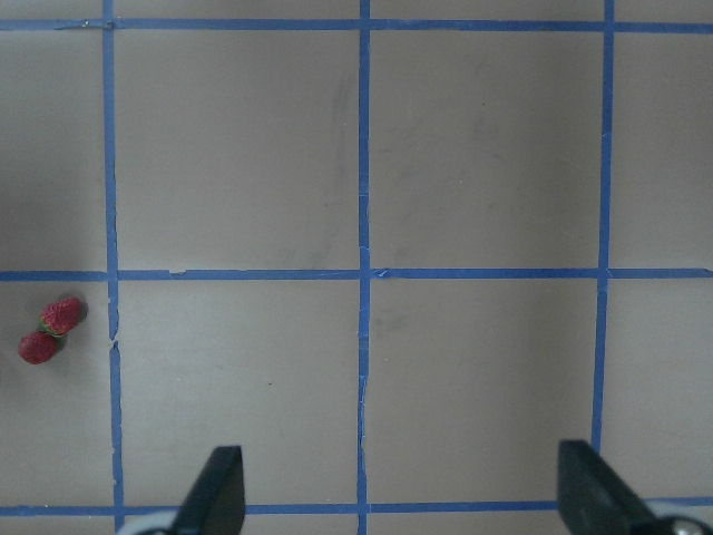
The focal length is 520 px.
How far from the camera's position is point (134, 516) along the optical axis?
0.52 m

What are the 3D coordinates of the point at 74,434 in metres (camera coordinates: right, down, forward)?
(-0.280, 0.163, 0.509)

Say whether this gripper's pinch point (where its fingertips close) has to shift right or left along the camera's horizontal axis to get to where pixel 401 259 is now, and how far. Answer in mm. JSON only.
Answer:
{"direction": "right", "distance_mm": 30}

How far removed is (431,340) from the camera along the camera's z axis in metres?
0.51

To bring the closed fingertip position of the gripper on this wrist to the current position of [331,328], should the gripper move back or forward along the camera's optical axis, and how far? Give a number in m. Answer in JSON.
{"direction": "forward", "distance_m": 0.348}

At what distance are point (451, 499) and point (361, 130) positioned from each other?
1.240 ft

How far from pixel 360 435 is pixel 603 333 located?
26.2 centimetres

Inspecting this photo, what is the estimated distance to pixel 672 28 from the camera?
495 mm

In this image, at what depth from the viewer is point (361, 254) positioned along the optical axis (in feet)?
1.65

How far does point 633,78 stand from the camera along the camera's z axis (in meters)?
0.50

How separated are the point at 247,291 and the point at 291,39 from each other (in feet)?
0.80

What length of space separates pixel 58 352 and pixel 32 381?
3.9 centimetres

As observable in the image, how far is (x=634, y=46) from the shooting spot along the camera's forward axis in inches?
19.50

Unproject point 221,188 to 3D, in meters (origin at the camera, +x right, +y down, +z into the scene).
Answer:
(-0.131, -0.077, 0.496)

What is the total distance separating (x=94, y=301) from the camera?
0.50 metres

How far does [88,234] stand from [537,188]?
0.43 metres

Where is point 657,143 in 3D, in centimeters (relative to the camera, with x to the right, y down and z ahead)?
(29.2, -12.2, 50.3)

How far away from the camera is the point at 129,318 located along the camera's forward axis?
19.77 inches

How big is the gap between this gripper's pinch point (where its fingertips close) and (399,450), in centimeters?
38.0

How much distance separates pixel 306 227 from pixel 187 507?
1.307ft

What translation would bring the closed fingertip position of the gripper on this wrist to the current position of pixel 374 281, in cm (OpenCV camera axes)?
(0.4, -4.6, 34.5)

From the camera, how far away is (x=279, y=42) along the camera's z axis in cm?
48.8
